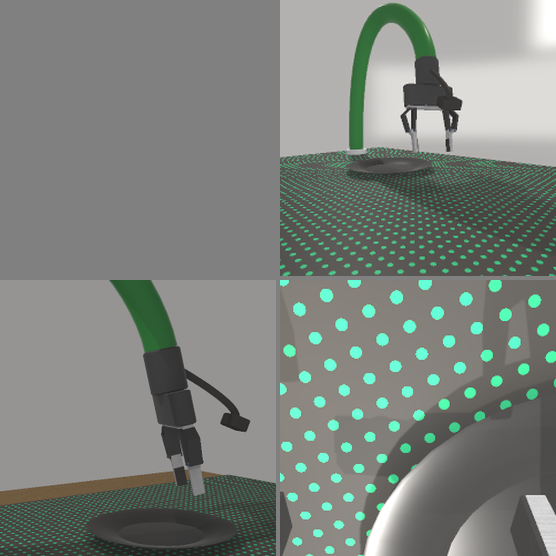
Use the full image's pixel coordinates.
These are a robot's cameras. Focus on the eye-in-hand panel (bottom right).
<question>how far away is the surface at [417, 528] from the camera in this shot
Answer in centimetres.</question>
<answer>approx. 18.7 centimetres</answer>
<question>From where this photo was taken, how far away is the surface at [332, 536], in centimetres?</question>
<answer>approx. 20.0 centimetres</answer>
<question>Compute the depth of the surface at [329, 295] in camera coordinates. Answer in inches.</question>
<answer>approx. 6.0 inches</answer>
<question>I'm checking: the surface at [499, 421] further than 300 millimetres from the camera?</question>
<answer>no</answer>
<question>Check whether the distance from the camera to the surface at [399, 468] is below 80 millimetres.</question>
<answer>no</answer>
